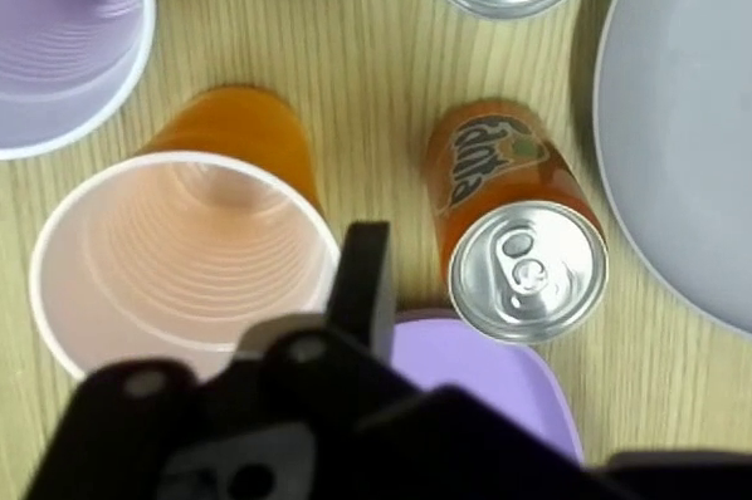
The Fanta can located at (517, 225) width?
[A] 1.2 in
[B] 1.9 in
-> [B]
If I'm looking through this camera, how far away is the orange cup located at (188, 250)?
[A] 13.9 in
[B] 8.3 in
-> [A]
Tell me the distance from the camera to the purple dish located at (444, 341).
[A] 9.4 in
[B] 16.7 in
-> [B]
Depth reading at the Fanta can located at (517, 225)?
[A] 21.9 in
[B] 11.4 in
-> [B]
